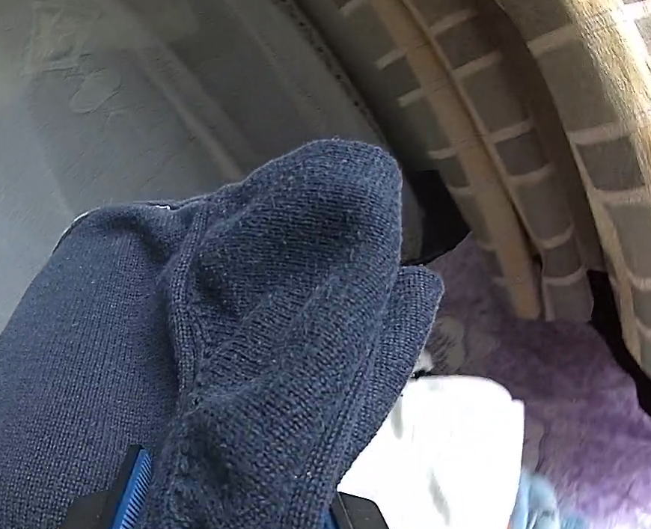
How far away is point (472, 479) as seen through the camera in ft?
0.744

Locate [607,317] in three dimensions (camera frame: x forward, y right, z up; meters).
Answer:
(0.450, 0.321, -0.042)

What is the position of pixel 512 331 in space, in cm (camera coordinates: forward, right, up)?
(48.3, 21.0, -6.5)

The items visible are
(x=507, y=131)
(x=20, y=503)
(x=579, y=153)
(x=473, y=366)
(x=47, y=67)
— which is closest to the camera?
(x=20, y=503)

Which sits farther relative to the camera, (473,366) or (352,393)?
(473,366)

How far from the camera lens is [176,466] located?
0.290 ft

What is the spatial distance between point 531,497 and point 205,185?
1.823 ft

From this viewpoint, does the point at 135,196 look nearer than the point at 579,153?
No

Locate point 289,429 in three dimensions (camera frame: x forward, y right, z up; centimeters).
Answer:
(9.1, -0.7, -3.4)

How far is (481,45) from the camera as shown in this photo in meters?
0.287

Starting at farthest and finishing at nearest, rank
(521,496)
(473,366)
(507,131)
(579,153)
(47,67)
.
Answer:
(47,67), (473,366), (507,131), (521,496), (579,153)

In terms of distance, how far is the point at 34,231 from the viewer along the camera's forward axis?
0.597m

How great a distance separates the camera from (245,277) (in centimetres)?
12.4

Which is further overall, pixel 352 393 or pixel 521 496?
pixel 521 496

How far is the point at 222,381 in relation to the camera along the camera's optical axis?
103mm

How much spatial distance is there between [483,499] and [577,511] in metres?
0.128

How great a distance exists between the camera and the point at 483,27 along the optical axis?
280 millimetres

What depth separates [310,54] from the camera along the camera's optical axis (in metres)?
0.663

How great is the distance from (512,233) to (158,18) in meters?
0.596

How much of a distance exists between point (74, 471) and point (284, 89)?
0.651m

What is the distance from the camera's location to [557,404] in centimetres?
37.4

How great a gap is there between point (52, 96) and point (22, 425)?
2.142 feet

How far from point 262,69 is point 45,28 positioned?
354mm
